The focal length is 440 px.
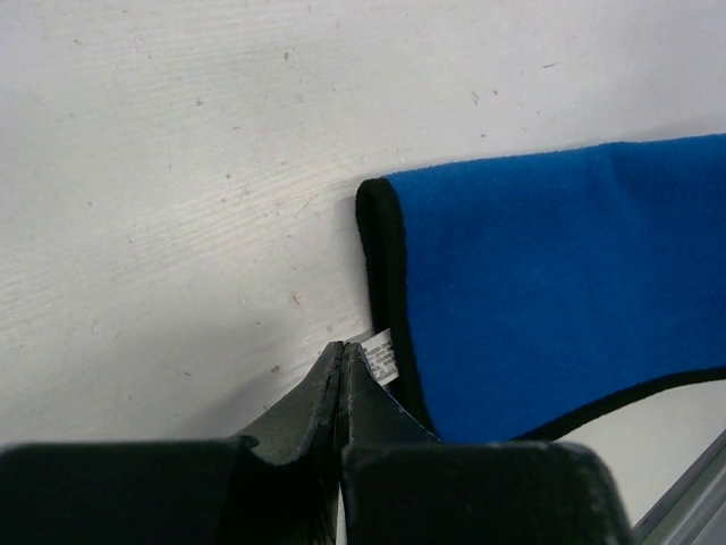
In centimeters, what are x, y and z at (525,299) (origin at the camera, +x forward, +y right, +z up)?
(22.3, 7.8, -1.2)

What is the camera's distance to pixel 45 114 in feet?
0.502

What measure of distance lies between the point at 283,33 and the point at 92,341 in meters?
0.147

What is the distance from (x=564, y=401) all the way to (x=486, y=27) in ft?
0.674

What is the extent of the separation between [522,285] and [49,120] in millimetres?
209

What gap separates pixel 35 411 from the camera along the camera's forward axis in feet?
0.479

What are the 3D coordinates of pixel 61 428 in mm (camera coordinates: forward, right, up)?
(149, -105, -52)

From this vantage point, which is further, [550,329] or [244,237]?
[550,329]

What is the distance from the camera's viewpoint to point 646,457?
272mm

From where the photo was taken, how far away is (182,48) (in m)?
0.174

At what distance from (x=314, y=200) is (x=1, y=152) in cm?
11.0

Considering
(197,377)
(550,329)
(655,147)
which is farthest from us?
(655,147)

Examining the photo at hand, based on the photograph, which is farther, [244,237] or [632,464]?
[632,464]

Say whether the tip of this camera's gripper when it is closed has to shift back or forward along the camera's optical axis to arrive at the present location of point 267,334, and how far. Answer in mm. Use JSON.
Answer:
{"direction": "forward", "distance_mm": 32}

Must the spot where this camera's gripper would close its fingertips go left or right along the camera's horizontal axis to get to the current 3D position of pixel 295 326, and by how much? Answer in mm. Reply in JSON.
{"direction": "left", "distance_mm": 23}

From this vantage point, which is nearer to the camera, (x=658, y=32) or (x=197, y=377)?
(x=197, y=377)

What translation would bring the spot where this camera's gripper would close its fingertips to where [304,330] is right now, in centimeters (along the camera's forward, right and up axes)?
(3.8, -2.0, 0.1)

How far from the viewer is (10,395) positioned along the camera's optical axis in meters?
0.144

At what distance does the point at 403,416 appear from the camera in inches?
3.39

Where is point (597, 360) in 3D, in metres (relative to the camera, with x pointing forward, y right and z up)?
(0.240, 0.124, -0.046)

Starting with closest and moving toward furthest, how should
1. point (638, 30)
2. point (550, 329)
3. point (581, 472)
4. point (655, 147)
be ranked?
point (581, 472), point (550, 329), point (655, 147), point (638, 30)

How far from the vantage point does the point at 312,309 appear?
18.9cm

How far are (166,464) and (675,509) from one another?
35.1 centimetres

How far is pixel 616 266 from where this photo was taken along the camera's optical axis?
248 millimetres

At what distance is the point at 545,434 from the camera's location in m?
0.224

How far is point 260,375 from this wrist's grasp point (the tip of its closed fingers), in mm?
49

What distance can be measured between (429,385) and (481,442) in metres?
0.041
